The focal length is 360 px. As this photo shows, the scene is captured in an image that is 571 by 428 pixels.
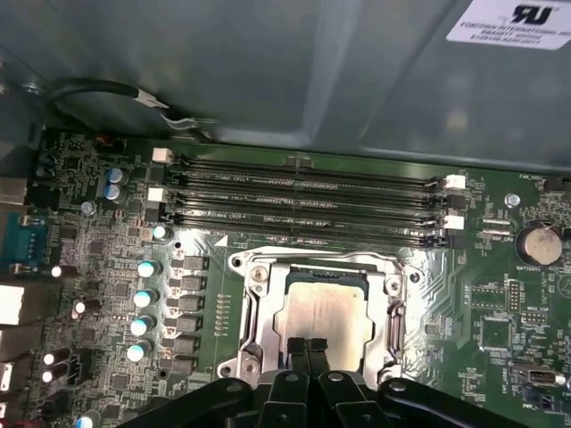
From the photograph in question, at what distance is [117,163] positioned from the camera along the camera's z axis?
0.191 meters

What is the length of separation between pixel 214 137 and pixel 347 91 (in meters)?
0.089

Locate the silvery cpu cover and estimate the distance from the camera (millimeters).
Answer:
[256, 312], 179 millimeters

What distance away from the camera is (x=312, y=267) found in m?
0.182

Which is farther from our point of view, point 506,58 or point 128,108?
point 128,108

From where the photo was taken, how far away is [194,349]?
177 mm

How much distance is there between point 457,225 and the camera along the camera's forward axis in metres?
0.173

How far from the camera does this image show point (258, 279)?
180 mm

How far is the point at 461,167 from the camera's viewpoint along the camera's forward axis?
0.195 m

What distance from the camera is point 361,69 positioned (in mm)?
112

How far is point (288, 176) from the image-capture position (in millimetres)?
190

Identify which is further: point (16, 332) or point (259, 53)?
point (16, 332)

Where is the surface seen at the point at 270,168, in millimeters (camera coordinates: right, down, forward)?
(-7, -26, 190)

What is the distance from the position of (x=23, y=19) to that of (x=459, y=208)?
18.6 cm

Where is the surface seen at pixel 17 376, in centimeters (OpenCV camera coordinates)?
(-12.8, 7.6, 16.8)

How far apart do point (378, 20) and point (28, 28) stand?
104 mm

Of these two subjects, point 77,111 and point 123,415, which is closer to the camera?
point 77,111

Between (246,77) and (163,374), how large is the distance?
0.148m
